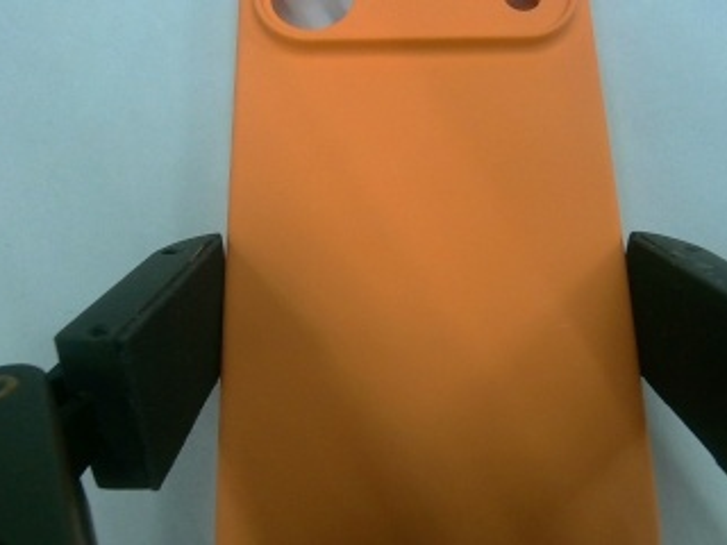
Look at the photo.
Input: Taking depth into account, what's the distance between the spot at pixel (248, 191) and the spot at pixel (659, 393)? I need it in centimetres.
Output: 7.5
Input: Can you tell if the spot at pixel (659, 393) is more than 10 centimetres away from the camera? (yes/no)
Output: No.
Input: What is the distance between the camera and the spot at pixel (280, 237)? I need it in centimetres.
Output: 8.3
Input: Compute the depth of the spot at pixel (37, 205) in camera coordinates. I need it in centimetres.
Output: 10.5
